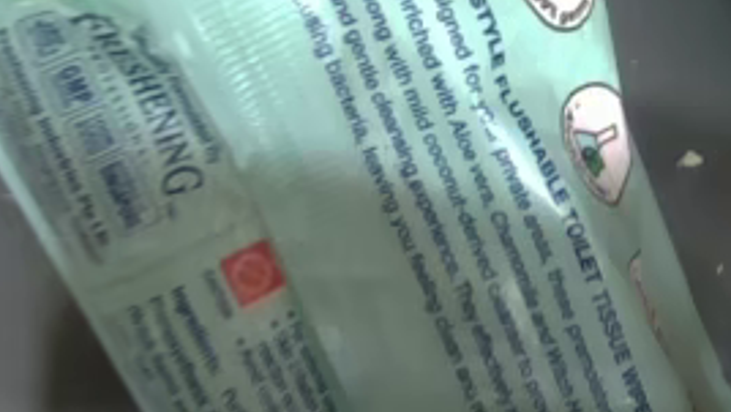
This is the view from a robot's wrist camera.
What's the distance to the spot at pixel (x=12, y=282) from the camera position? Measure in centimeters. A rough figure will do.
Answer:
11 cm
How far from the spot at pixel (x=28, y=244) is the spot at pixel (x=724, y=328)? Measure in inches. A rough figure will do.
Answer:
4 in
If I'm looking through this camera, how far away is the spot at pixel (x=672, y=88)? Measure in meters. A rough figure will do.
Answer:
0.11 m
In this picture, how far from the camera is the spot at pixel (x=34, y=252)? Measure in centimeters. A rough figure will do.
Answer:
11 cm
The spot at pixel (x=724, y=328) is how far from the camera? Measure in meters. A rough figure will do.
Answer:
0.12 m
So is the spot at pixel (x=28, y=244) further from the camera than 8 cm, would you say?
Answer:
yes
